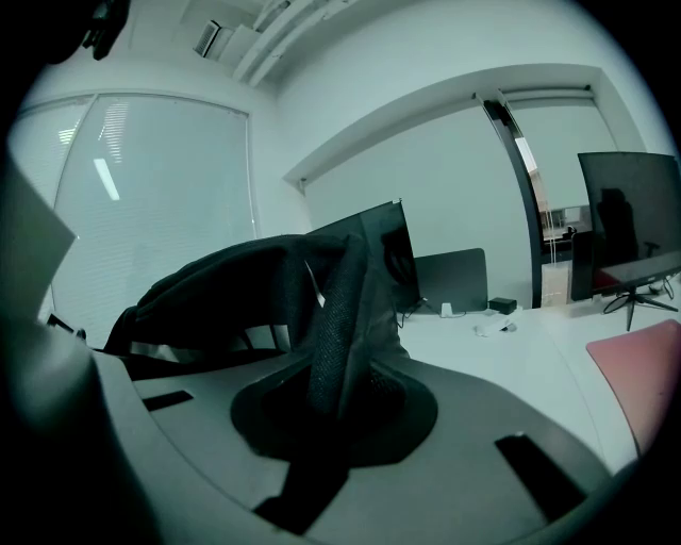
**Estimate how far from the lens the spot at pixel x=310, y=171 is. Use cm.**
110.2 cm

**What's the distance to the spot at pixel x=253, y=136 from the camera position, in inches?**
35.9 in

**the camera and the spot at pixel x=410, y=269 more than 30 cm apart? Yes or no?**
yes

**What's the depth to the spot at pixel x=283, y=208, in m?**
1.077 m

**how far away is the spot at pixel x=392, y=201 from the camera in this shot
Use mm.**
476 mm

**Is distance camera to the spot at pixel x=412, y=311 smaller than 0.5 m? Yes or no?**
no

